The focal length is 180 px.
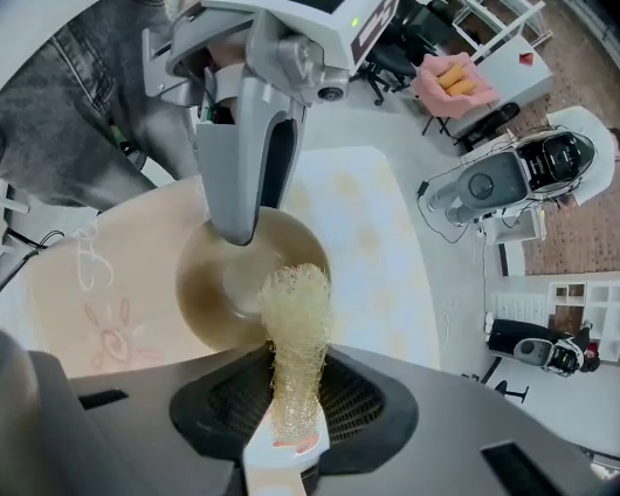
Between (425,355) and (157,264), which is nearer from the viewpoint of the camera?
(157,264)

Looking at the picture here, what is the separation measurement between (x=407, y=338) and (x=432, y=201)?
1.717m

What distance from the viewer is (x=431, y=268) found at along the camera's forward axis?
139.7 centimetres

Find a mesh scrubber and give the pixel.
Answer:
(296, 323)

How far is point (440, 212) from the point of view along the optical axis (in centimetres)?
152.4

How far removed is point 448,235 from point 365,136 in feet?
4.017

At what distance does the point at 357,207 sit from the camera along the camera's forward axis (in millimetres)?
216

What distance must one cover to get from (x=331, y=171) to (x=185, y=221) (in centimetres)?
17.8

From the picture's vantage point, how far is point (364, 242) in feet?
0.698

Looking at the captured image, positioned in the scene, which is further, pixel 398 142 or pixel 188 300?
pixel 398 142

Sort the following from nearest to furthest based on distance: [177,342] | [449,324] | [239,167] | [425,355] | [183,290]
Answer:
[239,167]
[183,290]
[177,342]
[425,355]
[449,324]

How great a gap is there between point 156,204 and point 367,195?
0.250 meters

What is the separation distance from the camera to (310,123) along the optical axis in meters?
1.272

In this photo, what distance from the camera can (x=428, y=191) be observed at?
1.512 meters

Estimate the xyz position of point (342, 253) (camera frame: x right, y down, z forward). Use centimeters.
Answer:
(3.7, 0.6, 20.2)

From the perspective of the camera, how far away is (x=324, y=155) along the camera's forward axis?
0.214 metres

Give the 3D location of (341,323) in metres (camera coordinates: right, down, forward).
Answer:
(0.036, 0.086, 0.192)

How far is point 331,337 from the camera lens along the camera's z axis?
0.187 m
